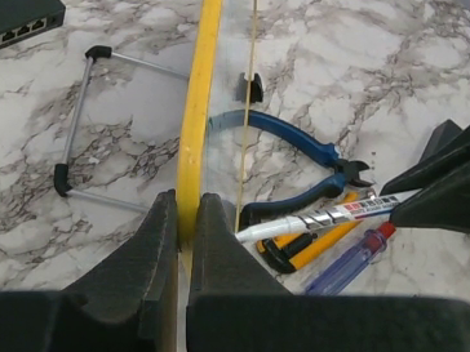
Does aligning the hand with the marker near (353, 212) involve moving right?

Yes

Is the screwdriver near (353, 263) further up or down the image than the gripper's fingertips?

Down

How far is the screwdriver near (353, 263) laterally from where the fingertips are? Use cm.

12.9 cm to the right

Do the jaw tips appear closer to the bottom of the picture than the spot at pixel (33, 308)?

No

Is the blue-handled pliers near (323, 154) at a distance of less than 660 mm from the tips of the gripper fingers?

Yes

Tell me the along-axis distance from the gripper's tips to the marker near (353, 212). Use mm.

64 mm

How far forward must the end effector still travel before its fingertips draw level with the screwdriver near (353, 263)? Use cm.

12.2 cm

